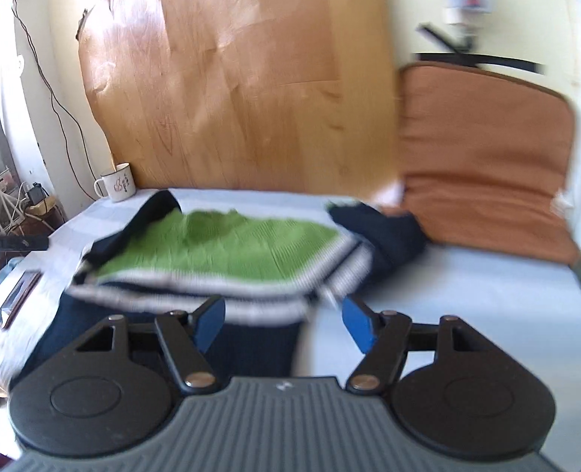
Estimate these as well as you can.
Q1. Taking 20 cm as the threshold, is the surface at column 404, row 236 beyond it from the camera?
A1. yes

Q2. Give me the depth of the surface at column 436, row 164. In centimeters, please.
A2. 38.5 cm

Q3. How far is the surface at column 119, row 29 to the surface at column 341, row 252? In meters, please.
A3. 0.672 m

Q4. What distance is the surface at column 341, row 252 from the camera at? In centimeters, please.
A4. 33.4 cm

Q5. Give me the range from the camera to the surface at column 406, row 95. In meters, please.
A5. 0.346 m

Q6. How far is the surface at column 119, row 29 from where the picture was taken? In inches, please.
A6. 16.2 in

